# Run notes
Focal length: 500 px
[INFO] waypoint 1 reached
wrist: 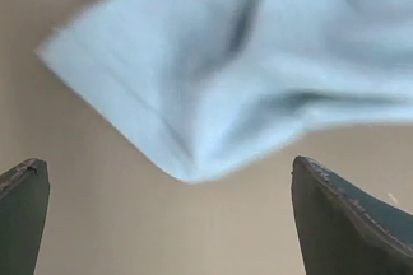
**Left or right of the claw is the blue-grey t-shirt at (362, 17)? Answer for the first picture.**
right

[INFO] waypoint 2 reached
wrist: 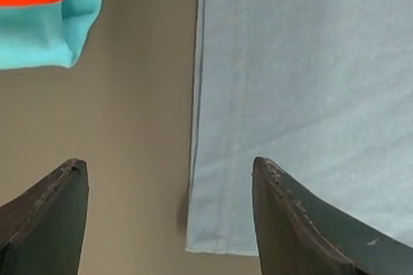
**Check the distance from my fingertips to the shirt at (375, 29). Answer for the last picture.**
0.150 m

